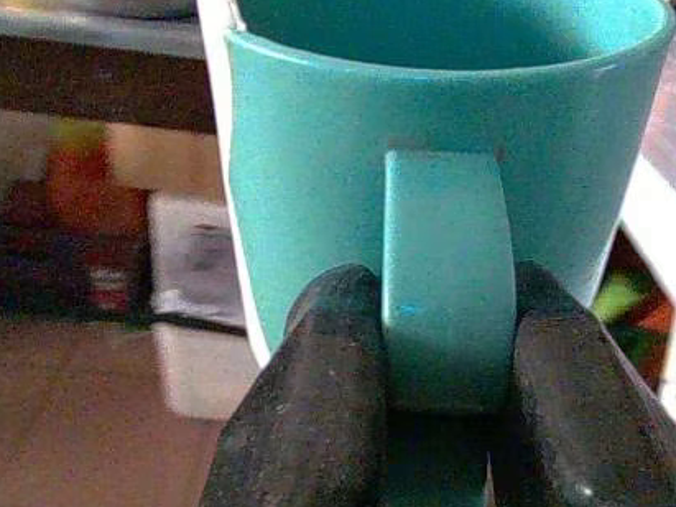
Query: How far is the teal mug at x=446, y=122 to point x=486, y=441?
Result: 41 millimeters.
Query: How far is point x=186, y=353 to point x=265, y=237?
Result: 954 millimeters.
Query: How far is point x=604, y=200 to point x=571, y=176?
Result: 17 millimeters.
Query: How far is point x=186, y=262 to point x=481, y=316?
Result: 1004 millimeters.
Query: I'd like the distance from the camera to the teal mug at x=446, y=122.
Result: 87 millimeters.
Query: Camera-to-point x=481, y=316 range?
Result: 72 millimeters.
